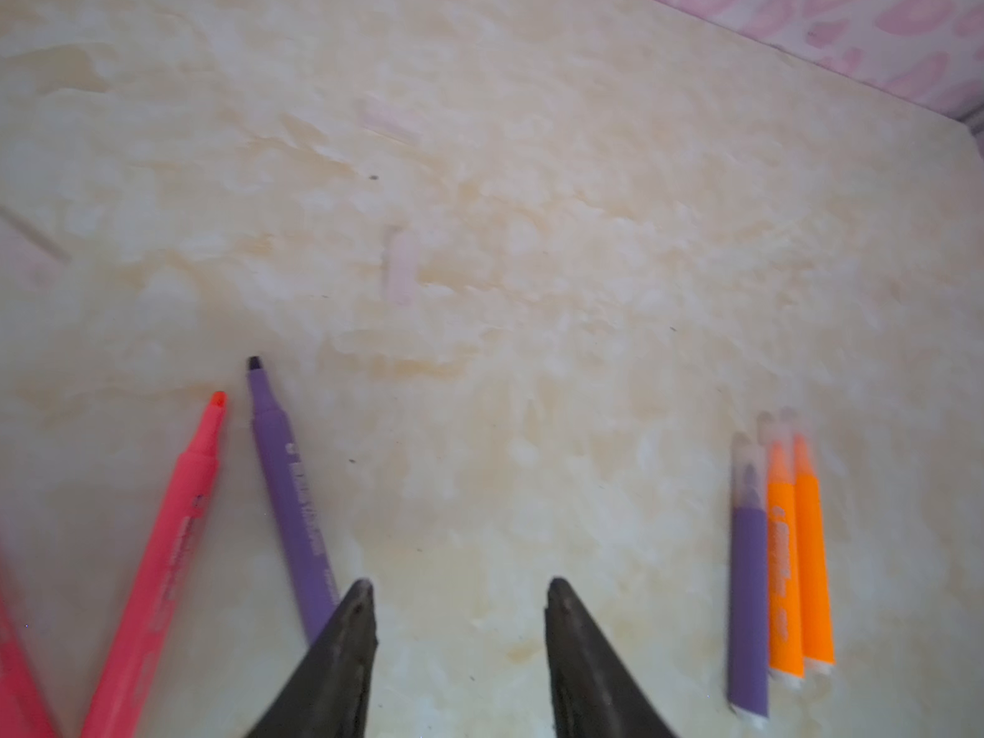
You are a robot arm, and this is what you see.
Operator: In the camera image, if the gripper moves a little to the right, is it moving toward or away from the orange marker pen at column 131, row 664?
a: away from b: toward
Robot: a
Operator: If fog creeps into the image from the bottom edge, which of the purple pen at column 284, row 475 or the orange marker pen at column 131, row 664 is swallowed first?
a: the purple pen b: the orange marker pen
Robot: b
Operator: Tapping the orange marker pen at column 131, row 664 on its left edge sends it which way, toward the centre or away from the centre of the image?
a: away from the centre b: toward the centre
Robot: b
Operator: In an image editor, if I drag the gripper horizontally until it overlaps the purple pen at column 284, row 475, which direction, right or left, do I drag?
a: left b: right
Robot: a
